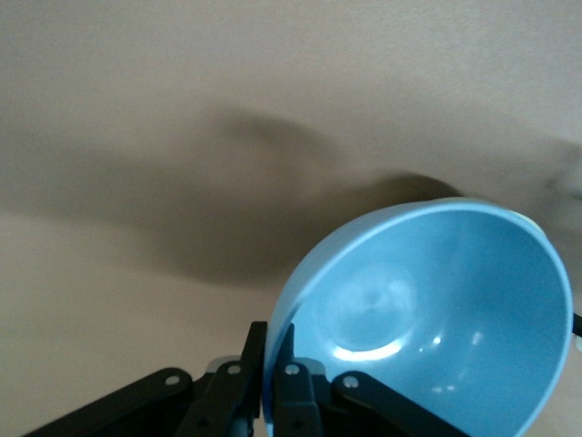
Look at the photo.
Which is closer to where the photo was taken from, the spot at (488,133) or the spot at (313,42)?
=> The spot at (313,42)
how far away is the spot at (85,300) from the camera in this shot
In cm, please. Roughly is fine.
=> 27 centimeters
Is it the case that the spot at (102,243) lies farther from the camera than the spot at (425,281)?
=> Yes
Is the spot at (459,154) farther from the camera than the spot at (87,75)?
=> Yes
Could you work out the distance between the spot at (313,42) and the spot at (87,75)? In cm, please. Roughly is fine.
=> 13 centimeters
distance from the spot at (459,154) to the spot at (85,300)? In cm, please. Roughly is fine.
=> 30 centimeters
